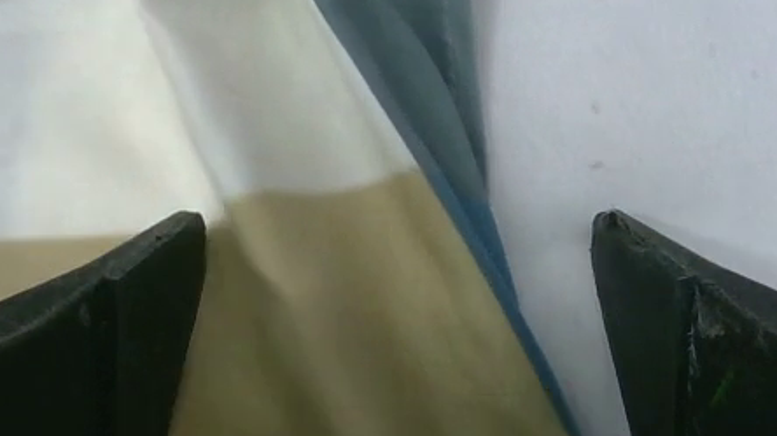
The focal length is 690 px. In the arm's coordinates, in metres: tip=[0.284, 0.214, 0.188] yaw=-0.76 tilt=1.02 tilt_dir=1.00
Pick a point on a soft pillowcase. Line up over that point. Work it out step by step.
Soft pillowcase: pixel (751, 20)
Spot straight below the gripper: (398, 225)
Error right in the image ≈ 0.079 m
Error up in the image ≈ 0.049 m
Image right, in the arm's axes = (cos(yaw), sin(yaw)) = (cos(-0.76), sin(-0.76)) = (0.725, -0.689)
Image up, in the arm's axes = (-sin(yaw), cos(yaw)) = (0.689, 0.725)
Move = error right · image right + error up · image up = 0.079 · (0.725, -0.689) + 0.049 · (0.689, 0.725) = (0.091, -0.019) m
Target = tip + move = (0.284, 0.214) + (0.091, -0.019) = (0.375, 0.195) m
Length of the move = √(0.091² + (-0.019)²) = 0.093 m
Lined up before moving (within 0.02 m)? 0.093 ≥ 0.02, so no
